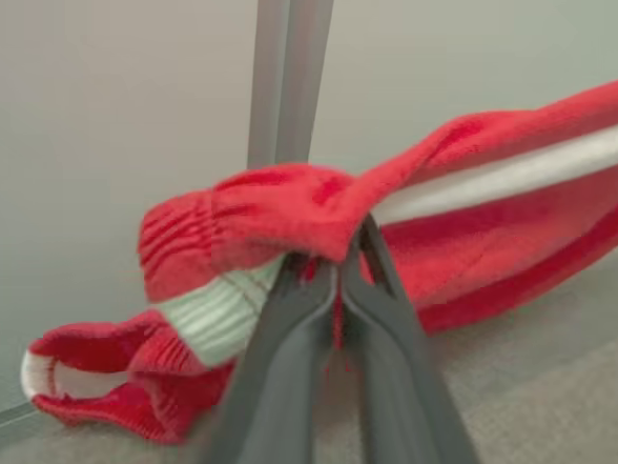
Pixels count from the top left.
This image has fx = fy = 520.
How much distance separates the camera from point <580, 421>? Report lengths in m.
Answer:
about 0.202 metres
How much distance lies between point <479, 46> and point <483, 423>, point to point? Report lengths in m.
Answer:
about 0.428 metres
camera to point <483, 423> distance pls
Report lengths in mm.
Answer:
about 198 millimetres
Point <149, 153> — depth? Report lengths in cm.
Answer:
about 39.5 centimetres
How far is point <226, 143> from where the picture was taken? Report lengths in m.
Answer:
about 0.425 metres
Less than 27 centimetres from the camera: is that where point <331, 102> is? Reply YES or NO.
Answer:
NO
